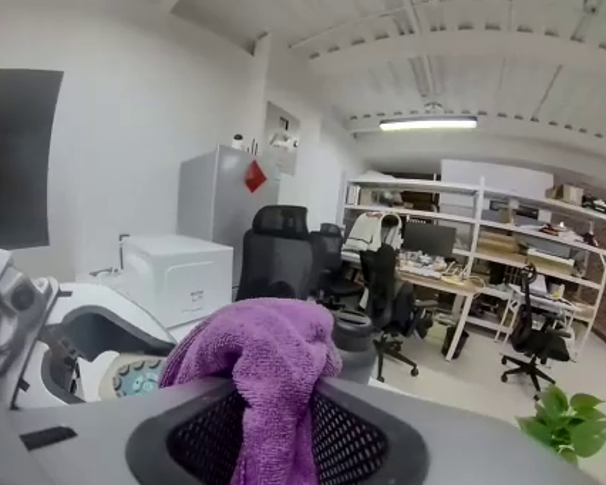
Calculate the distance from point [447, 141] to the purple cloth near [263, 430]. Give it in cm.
408.9 centimetres.
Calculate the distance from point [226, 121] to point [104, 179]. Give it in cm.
104.1 centimetres.
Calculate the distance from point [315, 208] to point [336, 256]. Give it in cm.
67.2 centimetres.
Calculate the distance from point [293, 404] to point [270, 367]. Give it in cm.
2.1 centimetres.
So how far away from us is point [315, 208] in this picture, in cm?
274.4 centimetres.
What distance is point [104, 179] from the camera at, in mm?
965 millimetres.
